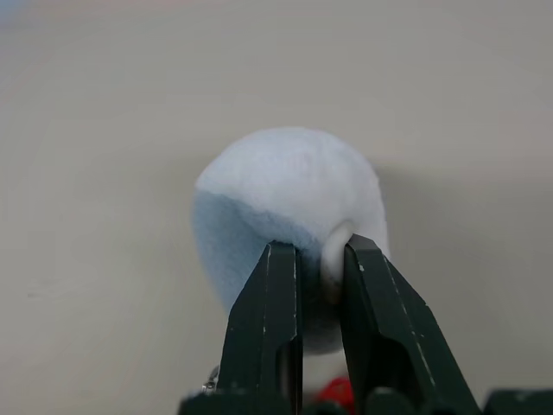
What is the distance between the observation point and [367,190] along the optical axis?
94 millimetres

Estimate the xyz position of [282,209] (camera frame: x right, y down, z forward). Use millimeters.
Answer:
(3, 1, 82)

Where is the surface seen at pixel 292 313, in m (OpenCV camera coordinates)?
(0.004, 0.020, 0.063)

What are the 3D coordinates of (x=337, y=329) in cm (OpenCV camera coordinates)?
(1.7, 3.2, 8.7)

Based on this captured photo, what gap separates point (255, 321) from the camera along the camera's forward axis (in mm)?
62

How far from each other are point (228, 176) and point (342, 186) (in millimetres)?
31

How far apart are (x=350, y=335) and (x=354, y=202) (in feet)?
0.108

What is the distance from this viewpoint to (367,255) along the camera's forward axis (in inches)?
3.01

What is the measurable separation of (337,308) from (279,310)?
0.086 ft

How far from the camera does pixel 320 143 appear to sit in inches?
3.72

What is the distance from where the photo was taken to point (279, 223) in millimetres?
82

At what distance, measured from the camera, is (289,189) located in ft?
0.274

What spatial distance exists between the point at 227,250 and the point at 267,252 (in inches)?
1.02

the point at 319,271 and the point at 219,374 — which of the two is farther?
the point at 319,271

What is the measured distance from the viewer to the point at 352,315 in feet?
0.238

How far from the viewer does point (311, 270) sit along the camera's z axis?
3.22 inches

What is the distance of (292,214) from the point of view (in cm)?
8.1

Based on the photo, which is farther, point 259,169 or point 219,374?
point 259,169

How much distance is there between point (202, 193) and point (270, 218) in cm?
2.7
